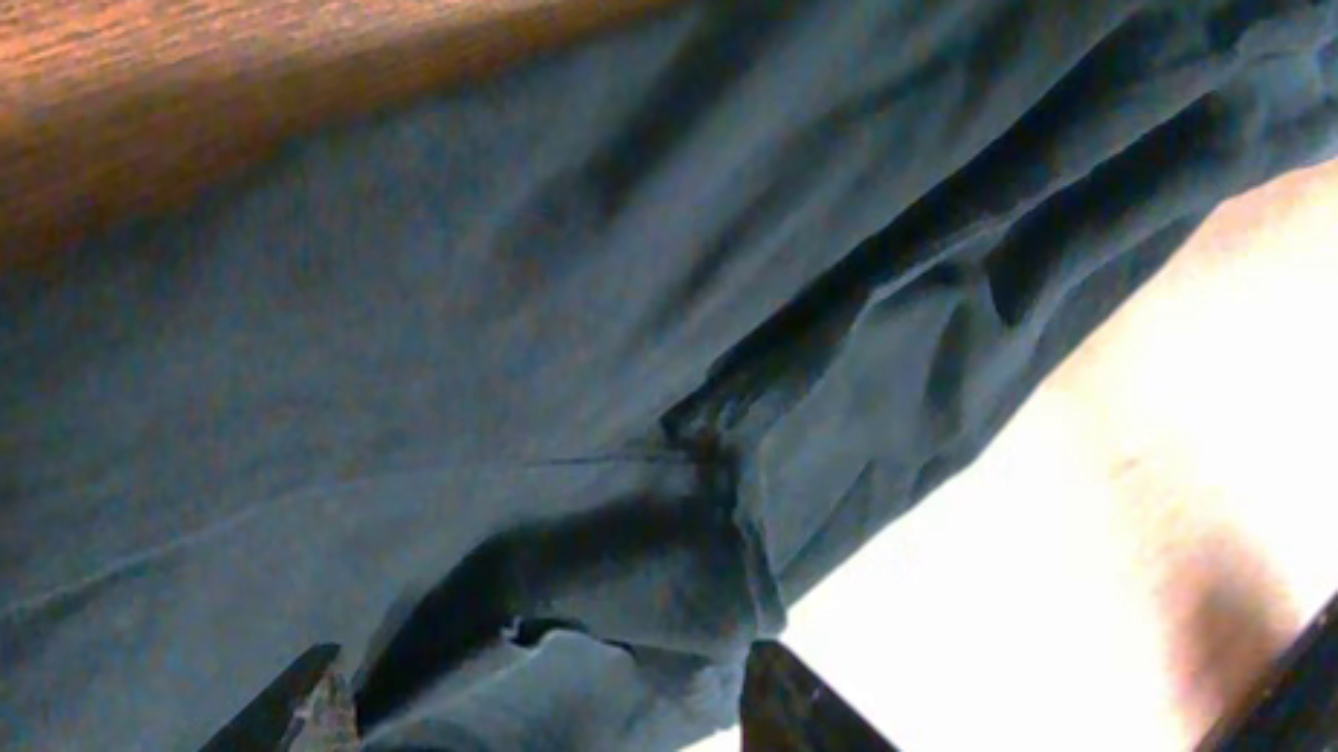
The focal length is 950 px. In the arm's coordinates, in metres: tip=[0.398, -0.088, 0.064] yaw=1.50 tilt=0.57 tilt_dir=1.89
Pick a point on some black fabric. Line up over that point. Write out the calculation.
Black fabric: at (471, 413)
Spot straight below the gripper: (319, 463)
Gap right in the image ≈ 0.028 m
Gap up in the image ≈ 0.004 m
Image right, in the arm's axes = (cos(yaw), sin(yaw)) = (cos(1.50), sin(1.50)) = (0.071, 0.997)
Image up, in the arm's axes = (-sin(yaw), cos(yaw)) = (-0.997, 0.071)
Move = gap right * image right + gap up * image up = 0.028 * (0.071, 0.997) + 0.004 * (-0.997, 0.071) = (-0.002, 0.028) m
Target = tip + move = (0.398, -0.088) + (-0.002, 0.028) = (0.396, -0.060) m
Distance to move = sqrt((-0.002)^2 + 0.028^2) = 0.028 m
Already lined up (within 0.02 m)? 0.028 >= 0.02, so no
